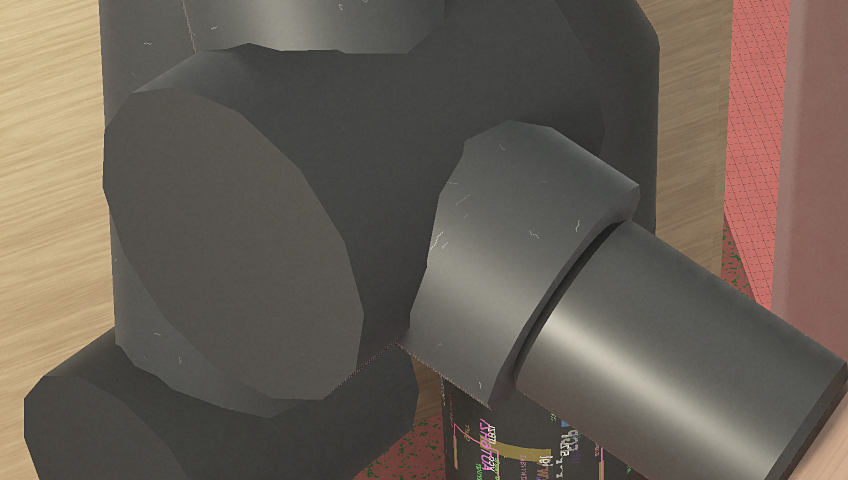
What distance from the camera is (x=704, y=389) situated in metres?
0.582

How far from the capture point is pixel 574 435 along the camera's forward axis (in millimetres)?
920

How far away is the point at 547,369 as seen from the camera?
1.956 feet

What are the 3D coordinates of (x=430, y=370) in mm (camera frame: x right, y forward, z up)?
(3, 1031, -59)

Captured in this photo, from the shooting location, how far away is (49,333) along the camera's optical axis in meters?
0.913

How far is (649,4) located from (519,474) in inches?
8.25

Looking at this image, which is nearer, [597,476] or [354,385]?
[354,385]

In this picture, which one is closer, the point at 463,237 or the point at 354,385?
the point at 463,237

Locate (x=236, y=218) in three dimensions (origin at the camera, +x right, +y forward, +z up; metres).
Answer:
(-0.048, 0.593, 0.006)

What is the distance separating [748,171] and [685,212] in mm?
1278

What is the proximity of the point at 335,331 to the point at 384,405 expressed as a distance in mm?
216

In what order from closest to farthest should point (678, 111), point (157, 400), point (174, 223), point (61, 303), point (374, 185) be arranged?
point (374, 185) → point (174, 223) → point (157, 400) → point (61, 303) → point (678, 111)

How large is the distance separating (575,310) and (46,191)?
342mm

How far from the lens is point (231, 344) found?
24.56 inches

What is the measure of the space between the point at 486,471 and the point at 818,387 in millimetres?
371

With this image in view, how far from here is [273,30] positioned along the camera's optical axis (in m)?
0.591

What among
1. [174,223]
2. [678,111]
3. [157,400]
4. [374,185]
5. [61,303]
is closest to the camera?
[374,185]

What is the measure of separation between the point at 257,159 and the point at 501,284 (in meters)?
0.070

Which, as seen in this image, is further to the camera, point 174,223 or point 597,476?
point 597,476

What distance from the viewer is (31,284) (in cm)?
89.6

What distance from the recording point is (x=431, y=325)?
0.597m

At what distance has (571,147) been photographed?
61.3 cm

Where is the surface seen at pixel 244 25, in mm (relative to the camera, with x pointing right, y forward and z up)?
(-46, 595, 56)
